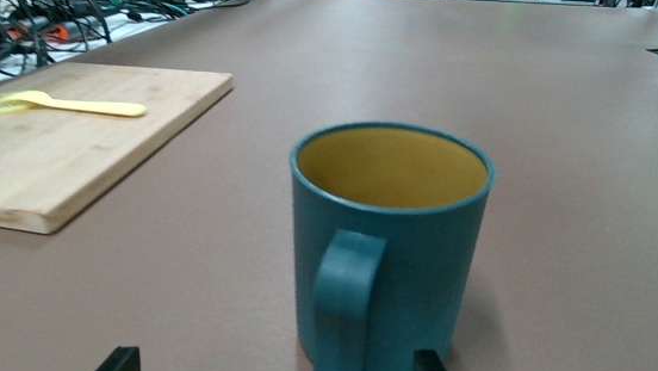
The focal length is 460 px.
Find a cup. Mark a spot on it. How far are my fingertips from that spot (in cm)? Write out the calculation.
Where the fingertips would meet: at (278, 356), depth ≈ 16.4 cm
Cup: at (390, 195), depth ≈ 22.2 cm
Forward = object depth - fingertip depth = 22.2 - 16.4 = 5.8 cm
Right of the fingertips ≈ 5.0 cm
Down from the fingertips ≈ -5.6 cm
Straight-line distance = √(forward² + right² + down²) = √(5.8² + 5.0² + (-5.6)²) = 9.5 cm
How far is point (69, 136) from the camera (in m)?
0.394
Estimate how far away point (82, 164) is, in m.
0.348
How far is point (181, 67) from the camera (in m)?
0.651
